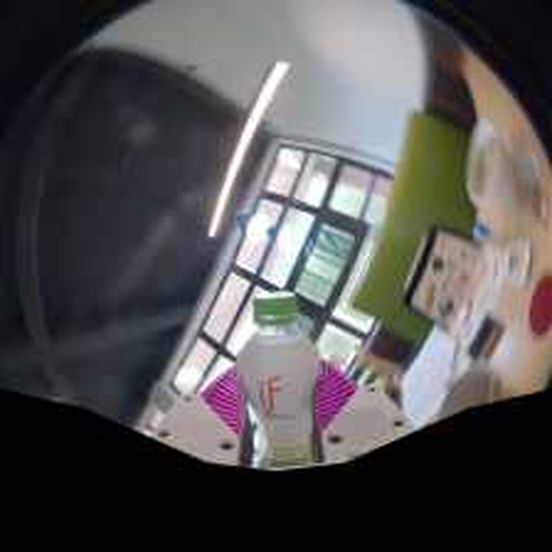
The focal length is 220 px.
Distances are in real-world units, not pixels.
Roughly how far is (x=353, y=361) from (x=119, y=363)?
3.687 metres

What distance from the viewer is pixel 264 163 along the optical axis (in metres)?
3.282

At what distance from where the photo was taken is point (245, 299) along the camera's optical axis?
351.1 centimetres

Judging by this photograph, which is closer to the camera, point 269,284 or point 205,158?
point 205,158

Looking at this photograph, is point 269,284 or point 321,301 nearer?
point 321,301

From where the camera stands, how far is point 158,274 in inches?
106.62

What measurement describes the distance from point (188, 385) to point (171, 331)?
129.4 cm

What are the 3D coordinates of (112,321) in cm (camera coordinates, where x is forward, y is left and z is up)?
(227.2, 226.9, -64.2)

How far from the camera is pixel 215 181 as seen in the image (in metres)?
2.794

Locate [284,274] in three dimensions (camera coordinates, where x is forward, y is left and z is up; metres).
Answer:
(3.326, -0.127, 0.007)

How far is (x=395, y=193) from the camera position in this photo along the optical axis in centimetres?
96.6

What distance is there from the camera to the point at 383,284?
3.430 ft

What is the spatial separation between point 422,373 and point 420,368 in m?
0.036

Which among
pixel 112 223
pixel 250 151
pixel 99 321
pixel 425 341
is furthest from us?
pixel 250 151

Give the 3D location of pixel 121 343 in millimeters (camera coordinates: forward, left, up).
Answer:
(2526, 2355, -1047)

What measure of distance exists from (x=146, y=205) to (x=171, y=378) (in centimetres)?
307.5

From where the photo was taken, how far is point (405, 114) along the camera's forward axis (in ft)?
3.829

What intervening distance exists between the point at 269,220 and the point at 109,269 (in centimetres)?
252.3

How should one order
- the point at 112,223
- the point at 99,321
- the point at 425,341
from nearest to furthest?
the point at 425,341 → the point at 112,223 → the point at 99,321

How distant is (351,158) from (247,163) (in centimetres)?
162.0

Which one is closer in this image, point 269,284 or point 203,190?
point 203,190

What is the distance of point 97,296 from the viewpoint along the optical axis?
78.24 inches

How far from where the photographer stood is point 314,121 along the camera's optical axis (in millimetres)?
2148
